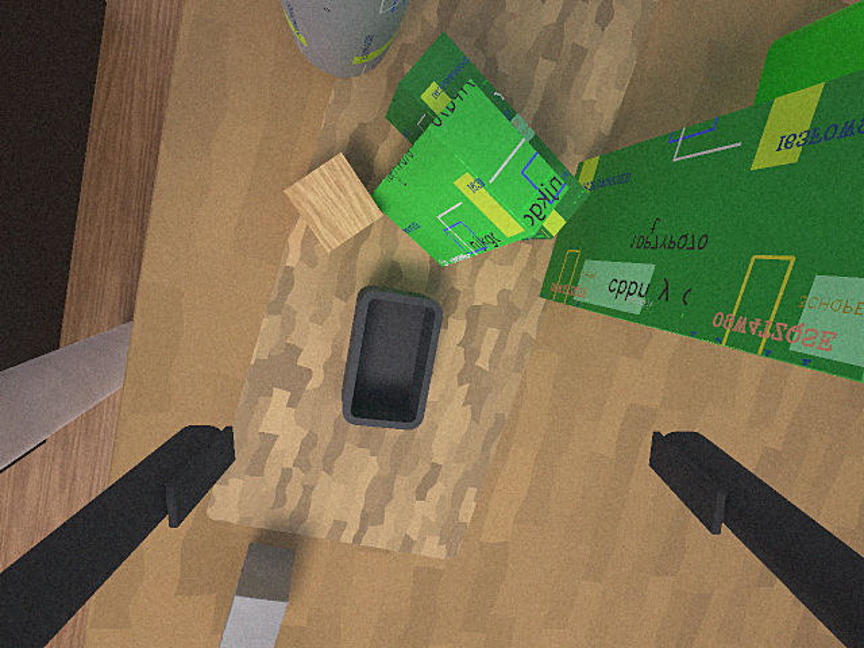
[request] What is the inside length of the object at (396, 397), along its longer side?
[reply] 8 cm
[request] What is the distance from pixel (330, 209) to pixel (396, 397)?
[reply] 15 cm
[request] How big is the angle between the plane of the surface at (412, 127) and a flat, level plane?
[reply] 90 deg
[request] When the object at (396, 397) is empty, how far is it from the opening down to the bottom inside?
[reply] 3 cm
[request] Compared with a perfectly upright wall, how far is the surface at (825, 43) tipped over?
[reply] 0 deg
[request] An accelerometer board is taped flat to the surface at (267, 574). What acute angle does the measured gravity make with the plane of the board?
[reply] 0 deg
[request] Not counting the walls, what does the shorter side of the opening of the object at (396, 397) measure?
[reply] 5 cm
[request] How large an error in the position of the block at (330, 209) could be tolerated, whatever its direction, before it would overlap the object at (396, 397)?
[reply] 3 cm
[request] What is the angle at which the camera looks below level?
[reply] 74 deg
